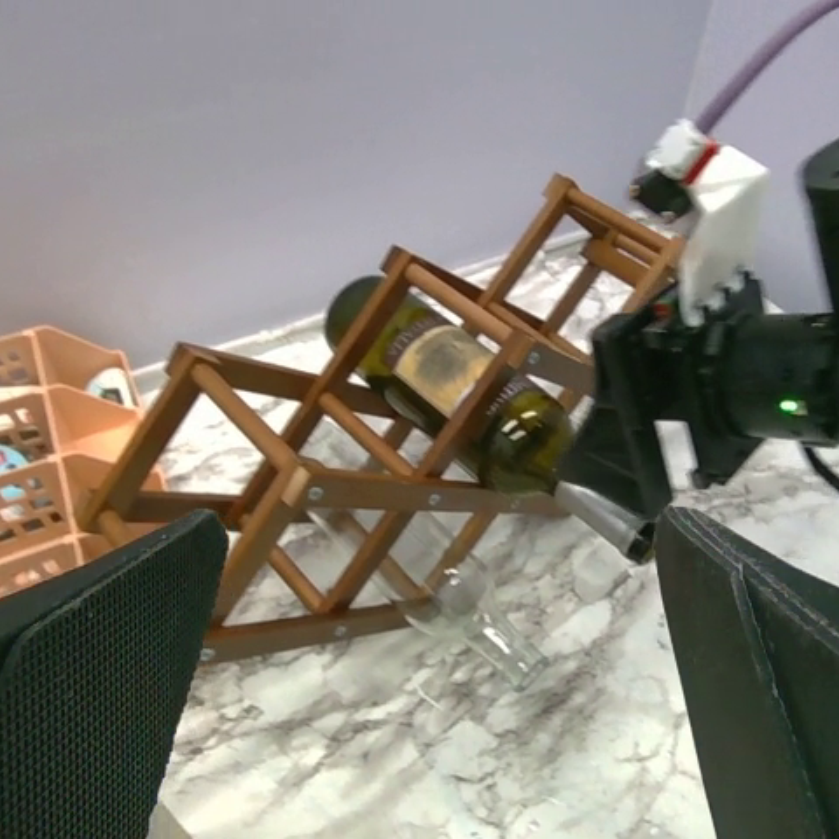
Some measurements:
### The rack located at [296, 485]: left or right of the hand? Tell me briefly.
My answer: left.

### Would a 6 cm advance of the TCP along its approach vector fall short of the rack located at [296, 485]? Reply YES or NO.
YES

